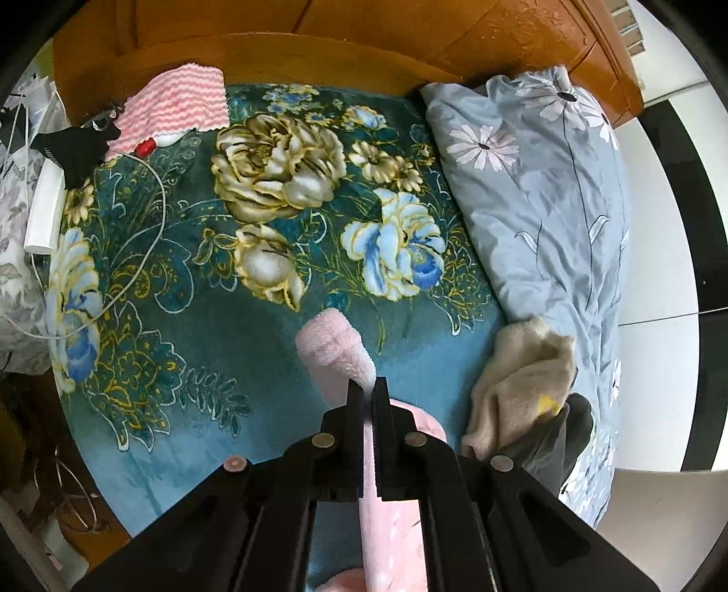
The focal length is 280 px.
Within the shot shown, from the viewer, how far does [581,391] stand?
0.482 meters

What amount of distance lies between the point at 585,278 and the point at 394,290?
1.497ft

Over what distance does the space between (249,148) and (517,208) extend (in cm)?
50.4

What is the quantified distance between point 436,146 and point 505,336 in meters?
0.416

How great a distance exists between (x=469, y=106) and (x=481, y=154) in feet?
0.391

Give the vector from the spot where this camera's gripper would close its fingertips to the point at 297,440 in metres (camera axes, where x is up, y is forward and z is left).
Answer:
(-0.143, 0.200, 0.081)

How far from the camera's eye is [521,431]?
36.6 centimetres

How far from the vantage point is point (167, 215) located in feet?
0.996

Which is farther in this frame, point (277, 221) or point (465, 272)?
point (465, 272)

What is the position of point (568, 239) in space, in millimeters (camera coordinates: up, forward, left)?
(142, 462, -452)

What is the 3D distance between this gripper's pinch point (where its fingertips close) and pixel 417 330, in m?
0.310

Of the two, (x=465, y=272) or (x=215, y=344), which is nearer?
(x=215, y=344)

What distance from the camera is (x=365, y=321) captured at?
397mm

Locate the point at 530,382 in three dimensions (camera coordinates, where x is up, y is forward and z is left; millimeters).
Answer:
(-128, 386, -286)

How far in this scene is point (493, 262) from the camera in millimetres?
486

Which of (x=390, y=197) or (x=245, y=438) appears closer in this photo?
(x=245, y=438)

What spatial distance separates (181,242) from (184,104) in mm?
245

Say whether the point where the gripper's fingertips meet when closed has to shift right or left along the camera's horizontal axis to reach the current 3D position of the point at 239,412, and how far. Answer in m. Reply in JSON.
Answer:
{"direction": "left", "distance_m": 0.152}

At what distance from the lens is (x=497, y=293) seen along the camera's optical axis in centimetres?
49.8

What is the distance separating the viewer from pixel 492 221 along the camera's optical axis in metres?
0.477

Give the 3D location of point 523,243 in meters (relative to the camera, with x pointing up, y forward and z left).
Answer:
(0.124, 0.475, -0.327)

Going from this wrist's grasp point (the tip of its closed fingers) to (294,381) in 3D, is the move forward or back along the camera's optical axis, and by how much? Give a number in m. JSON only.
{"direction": "forward", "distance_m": 0.215}

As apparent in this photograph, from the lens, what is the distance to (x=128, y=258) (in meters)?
0.273

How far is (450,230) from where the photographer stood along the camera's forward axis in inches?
19.07

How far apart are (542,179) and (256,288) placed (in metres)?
0.585
